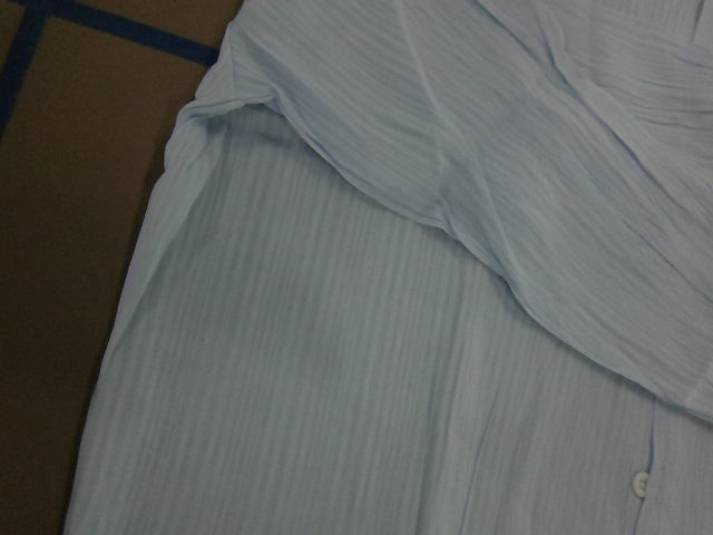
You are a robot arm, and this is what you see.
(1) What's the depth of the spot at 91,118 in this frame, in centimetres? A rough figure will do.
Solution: approx. 22 centimeters
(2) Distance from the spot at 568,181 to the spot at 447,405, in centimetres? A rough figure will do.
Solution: approx. 13 centimeters
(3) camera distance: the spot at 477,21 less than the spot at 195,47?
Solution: nope
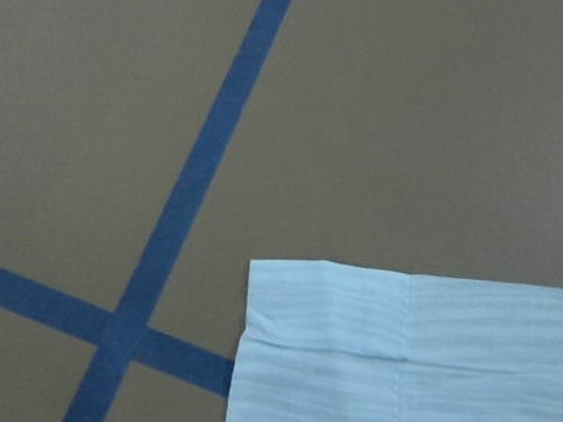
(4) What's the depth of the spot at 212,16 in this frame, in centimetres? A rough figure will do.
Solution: approx. 22 centimeters
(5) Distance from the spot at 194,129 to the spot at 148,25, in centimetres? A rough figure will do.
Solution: approx. 4 centimeters
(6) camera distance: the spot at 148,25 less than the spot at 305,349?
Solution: nope
